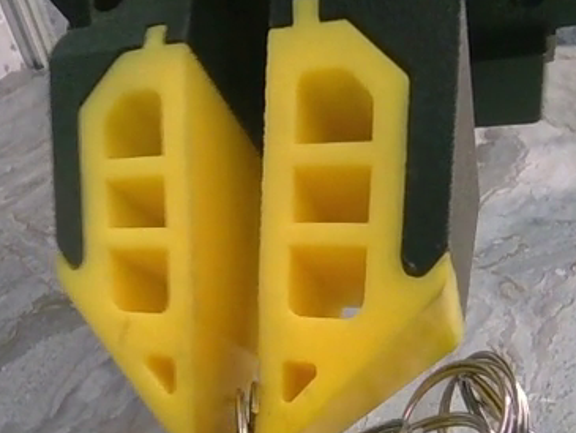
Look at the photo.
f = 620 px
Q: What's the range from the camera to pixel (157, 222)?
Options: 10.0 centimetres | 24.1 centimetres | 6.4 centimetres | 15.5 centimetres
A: 10.0 centimetres
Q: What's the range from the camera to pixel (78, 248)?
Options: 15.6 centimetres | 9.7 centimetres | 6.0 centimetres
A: 9.7 centimetres
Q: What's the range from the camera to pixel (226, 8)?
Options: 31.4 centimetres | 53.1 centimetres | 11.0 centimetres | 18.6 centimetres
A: 11.0 centimetres
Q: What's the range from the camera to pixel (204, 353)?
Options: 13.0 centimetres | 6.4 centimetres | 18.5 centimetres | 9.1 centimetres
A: 9.1 centimetres
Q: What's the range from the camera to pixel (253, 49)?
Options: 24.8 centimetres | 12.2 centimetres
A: 12.2 centimetres
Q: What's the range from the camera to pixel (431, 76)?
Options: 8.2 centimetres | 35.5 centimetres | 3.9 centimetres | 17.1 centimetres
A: 8.2 centimetres
